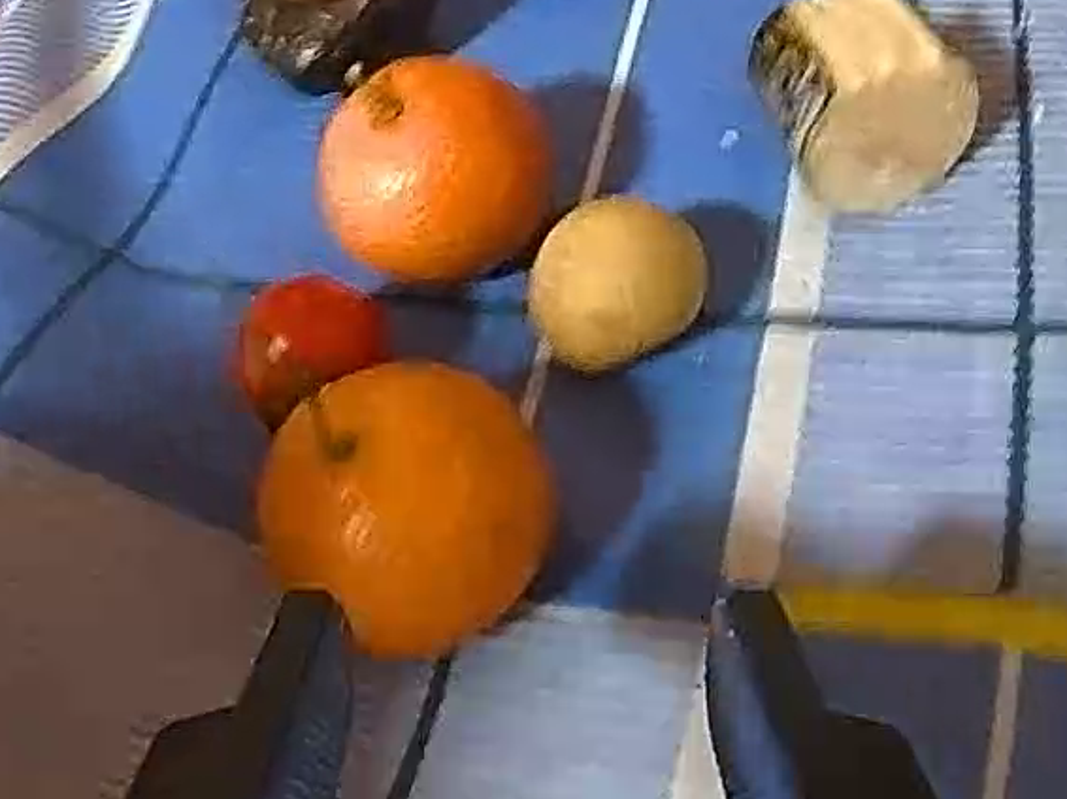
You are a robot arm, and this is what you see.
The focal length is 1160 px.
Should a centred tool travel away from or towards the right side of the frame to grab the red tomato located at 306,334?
away from
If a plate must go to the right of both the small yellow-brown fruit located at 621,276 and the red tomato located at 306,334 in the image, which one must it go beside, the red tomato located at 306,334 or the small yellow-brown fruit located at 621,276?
the small yellow-brown fruit
